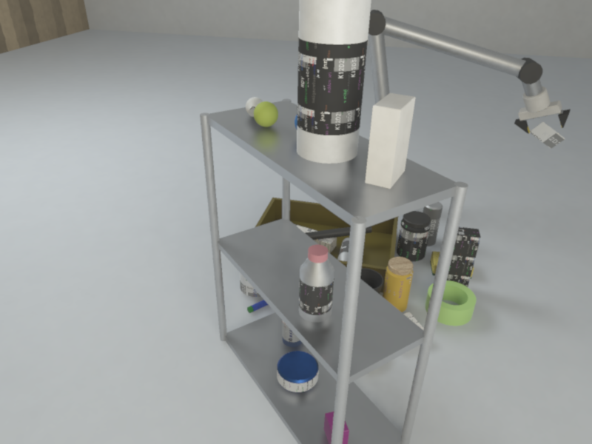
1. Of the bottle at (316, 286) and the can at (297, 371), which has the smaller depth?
The bottle
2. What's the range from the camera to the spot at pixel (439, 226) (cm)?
152.7 cm
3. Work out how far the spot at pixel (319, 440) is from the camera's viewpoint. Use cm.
85.6 cm
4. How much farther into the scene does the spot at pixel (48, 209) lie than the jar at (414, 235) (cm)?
27.0 cm
